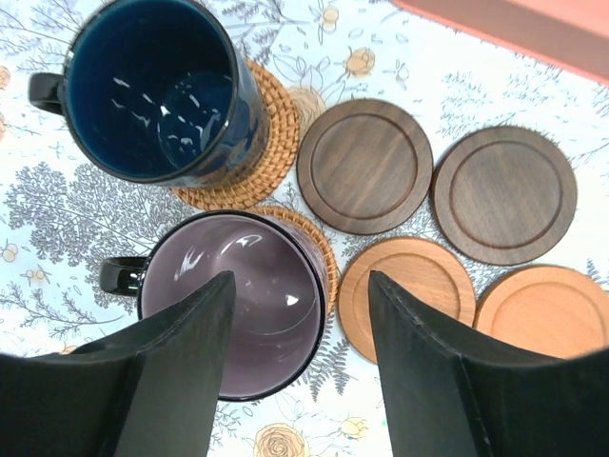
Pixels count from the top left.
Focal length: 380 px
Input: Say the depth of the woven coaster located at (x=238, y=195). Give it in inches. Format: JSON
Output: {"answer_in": 10.2}
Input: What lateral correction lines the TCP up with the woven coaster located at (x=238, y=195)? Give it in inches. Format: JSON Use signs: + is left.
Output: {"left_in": 1.8}
